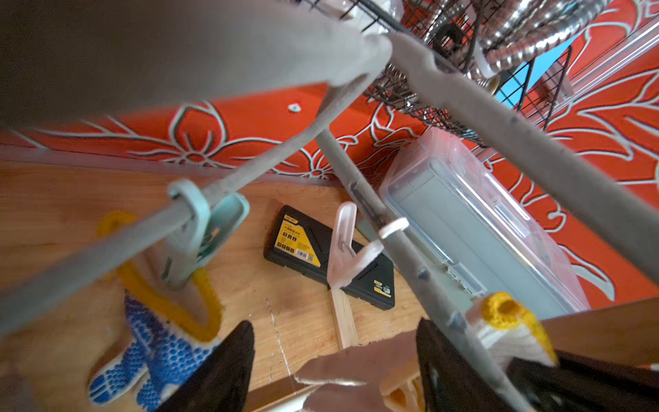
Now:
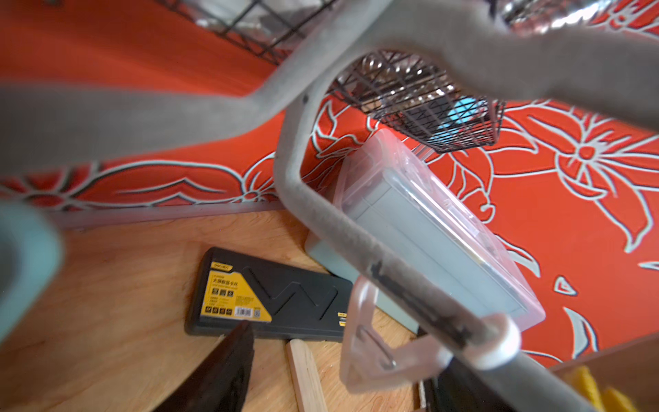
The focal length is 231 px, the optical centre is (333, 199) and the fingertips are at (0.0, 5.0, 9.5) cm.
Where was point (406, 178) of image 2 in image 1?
[449, 168]
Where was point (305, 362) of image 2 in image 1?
[342, 304]
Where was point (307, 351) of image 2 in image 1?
[344, 297]
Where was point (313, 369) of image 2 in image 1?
[348, 311]
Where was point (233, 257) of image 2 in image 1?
[299, 215]
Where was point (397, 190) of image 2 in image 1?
[440, 179]
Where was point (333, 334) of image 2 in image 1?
[367, 294]
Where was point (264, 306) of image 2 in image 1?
[316, 255]
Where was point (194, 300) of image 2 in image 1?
[271, 237]
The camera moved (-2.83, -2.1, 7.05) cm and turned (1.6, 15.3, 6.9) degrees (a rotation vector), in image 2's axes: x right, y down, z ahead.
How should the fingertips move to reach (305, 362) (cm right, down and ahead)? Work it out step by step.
Same point in image 1: (342, 304)
Lens distortion: small
Corrected for the turn = (342, 304) rotated by (-1.6, -15.3, -6.9) degrees = (293, 316)
Disparity in y = 316 − 362 = -46 px
Pixels from centre = 316 − 199 = 117 px
Depth = (focal length × move down − pixels from centre × move ahead) / disparity = (231 × (-2.1) − 117 × 7.05) / (-46) = (-485.1 − 824.85) / (-46) = -1309.95 / (-46) = 28.5 cm
Right of the camera ≈ -3.5 cm
Down from the camera ≈ 18.8 cm
From the fingertips = (right, down, depth) − fingertips = (-3.5, 18.8, 28.5) − (0.0, 5.0, 9.5) = (-3.5, 13.8, 19.0) cm
Is that point where the fingertips would close? no
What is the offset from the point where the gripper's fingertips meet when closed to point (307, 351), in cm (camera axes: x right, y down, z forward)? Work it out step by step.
Same point in image 1: (344, 297)
Lens distortion: small
Corrected for the turn = (344, 297) rotated by (-1.6, -15.3, -6.9) degrees = (294, 308)
Disparity in y = 308 − 351 = -43 px
Pixels from centre = 308 − 199 = 109 px
Depth = (focal length × move down − pixels from centre × move ahead) / disparity = (231 × (-2.1) − 109 × 7.05) / (-43) = (-485.1 − 768.45) / (-43) = -1253.55 / (-43) = 29.2 cm
Right of the camera ≈ -3.3 cm
Down from the camera ≈ 18.0 cm
From the fingertips = (right, down, depth) − fingertips = (-3.3, 18.0, 29.2) − (0.0, 5.0, 9.5) = (-3.3, 13.0, 19.7) cm
Is that point where the fingertips would close? no
